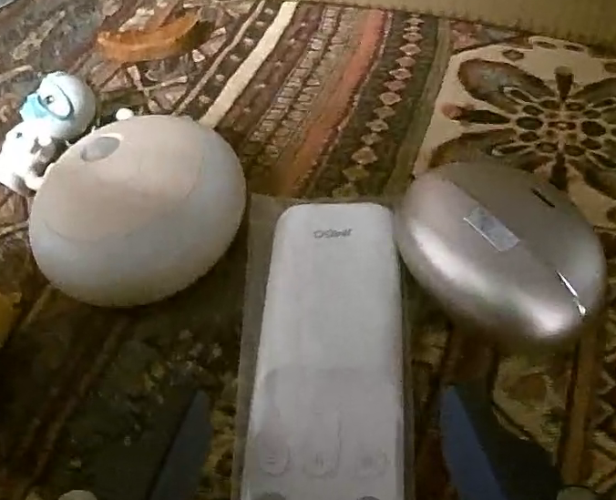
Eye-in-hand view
The distance separating the white remote located at 314,469 and the surface at 539,272 is roughly three inches.
The distance between the lens and the white remote located at 314,469 is five inches.
Of the two, the surface at 531,27 and the surface at 471,257, the one nearest the camera is the surface at 471,257.
Relative to the camera, the surface at 321,227 sits at a depth of six inches.
